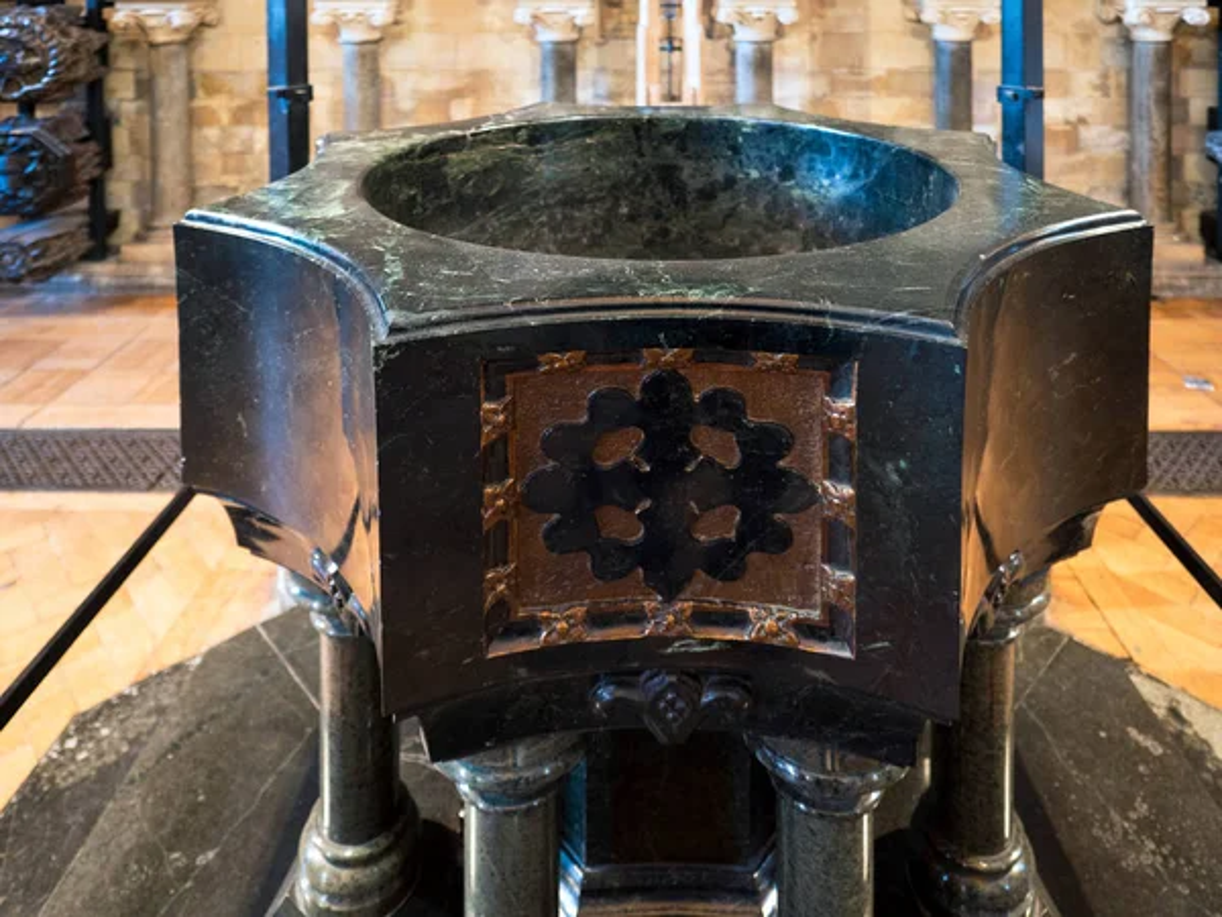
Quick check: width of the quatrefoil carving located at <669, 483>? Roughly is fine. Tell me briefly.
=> Maybe 0.3 m.
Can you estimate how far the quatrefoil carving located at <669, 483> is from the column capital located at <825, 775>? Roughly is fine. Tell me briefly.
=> ~0.4 m
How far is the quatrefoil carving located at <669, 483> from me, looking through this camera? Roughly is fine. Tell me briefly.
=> The depth is 1.8 m.
